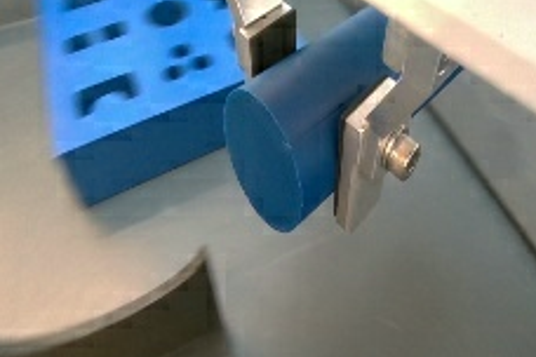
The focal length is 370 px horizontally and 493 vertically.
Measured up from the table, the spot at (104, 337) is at 5 cm.
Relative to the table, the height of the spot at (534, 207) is 2 cm.
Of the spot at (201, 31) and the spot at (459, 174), the spot at (459, 174) is lower.
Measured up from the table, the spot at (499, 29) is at 22 cm.
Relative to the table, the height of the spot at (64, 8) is 5 cm.
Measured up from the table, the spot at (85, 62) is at 5 cm.
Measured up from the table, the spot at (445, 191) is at 0 cm.
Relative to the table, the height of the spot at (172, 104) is 5 cm.
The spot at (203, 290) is 5 cm above the table.
